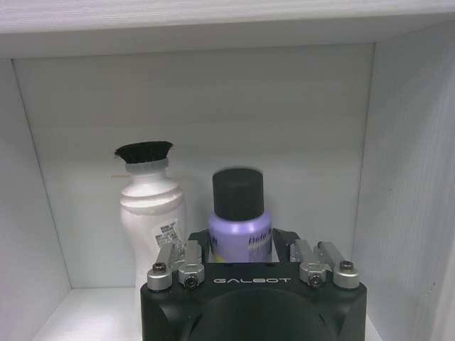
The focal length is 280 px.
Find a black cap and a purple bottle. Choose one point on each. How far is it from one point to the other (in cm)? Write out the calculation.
Black cap: at (237, 186), depth ≈ 18.0 cm
Purple bottle: at (240, 225), depth ≈ 18.3 cm
Difference in the image plane ≈ 2.6 cm
Depth difference = 18.3 - 18.0 = 0.3 cm
Straight-line distance = √(difference in the image plane² + depth difference²) = √(2.6² + 0.3²) = 2.6 cm
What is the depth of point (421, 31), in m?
0.147
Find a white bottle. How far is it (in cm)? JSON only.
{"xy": [152, 202], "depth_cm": 16.7}
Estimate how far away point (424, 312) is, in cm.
14.9
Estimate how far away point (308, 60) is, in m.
0.201
